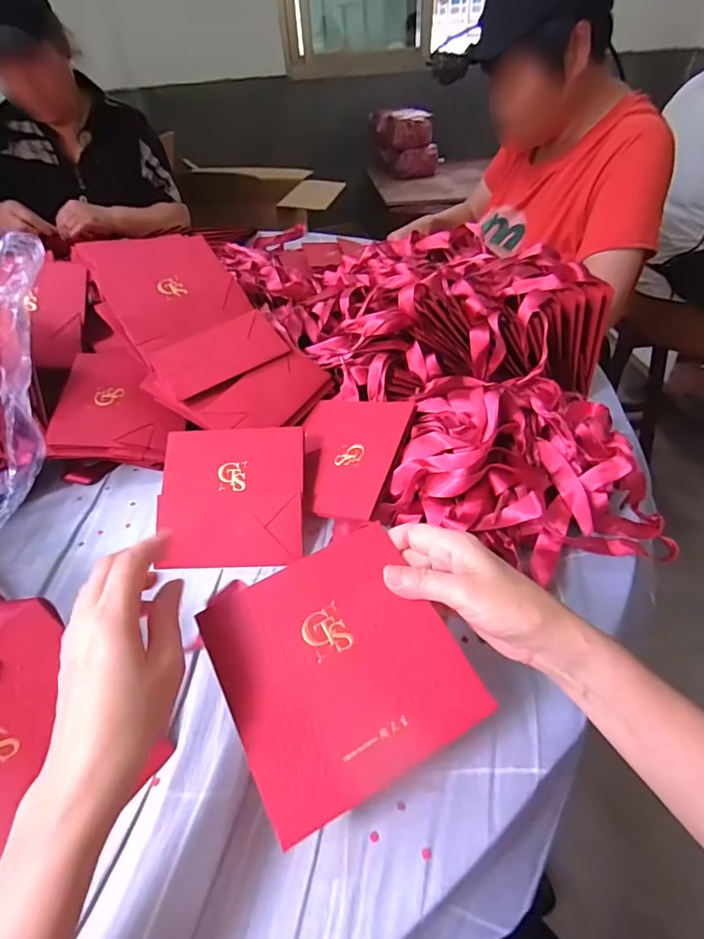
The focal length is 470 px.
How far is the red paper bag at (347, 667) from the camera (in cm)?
29.6
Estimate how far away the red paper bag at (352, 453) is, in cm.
49.0
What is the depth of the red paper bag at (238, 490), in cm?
46.1
